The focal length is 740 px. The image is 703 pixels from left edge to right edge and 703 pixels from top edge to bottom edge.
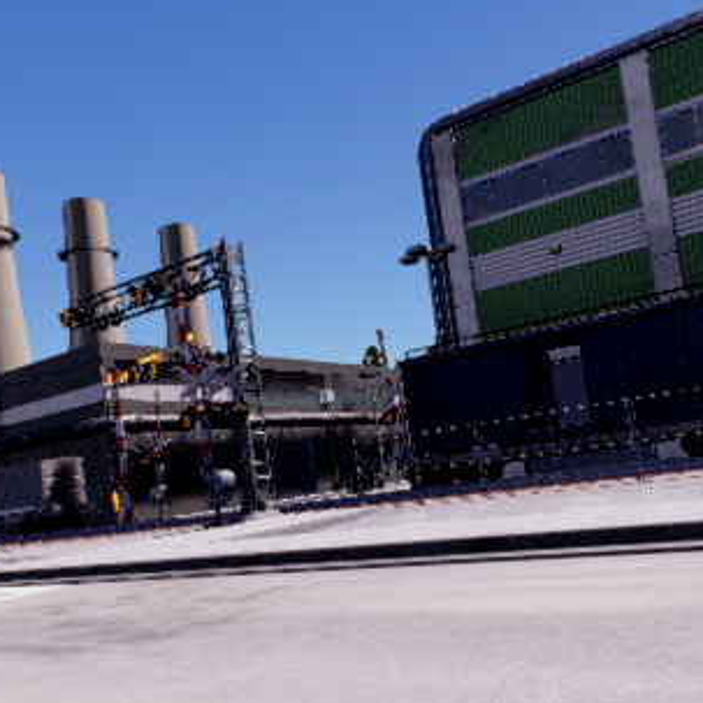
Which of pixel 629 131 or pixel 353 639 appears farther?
pixel 629 131

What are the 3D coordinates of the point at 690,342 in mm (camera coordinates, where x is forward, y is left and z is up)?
(21531, -9932, 195)

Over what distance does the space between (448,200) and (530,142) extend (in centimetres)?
397

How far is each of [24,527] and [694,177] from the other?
121 feet

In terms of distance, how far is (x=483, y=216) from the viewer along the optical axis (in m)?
31.3

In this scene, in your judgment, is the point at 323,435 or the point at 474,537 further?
the point at 323,435

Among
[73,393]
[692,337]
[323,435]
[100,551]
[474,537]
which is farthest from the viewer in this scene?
[323,435]

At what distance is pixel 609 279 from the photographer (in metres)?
28.1

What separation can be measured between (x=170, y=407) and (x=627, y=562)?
4367 centimetres

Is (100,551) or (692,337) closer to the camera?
(100,551)

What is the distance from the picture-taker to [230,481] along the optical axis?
22.7 metres

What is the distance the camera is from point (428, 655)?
4.84m

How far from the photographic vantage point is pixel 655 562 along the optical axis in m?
7.24

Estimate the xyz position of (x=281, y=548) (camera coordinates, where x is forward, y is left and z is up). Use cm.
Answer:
(1151, 109, -315)

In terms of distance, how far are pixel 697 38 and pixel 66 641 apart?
93.5 feet

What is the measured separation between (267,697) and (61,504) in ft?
130

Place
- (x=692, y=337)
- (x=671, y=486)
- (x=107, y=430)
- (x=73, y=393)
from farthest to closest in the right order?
(x=73, y=393), (x=107, y=430), (x=692, y=337), (x=671, y=486)

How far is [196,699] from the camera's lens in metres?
4.55

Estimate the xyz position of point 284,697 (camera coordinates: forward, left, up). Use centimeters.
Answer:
(432, 41, -210)

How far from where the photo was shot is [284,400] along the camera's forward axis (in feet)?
192

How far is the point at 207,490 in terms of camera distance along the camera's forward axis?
163 feet

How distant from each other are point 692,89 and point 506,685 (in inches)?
1100

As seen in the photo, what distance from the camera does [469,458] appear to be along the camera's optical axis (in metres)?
25.4
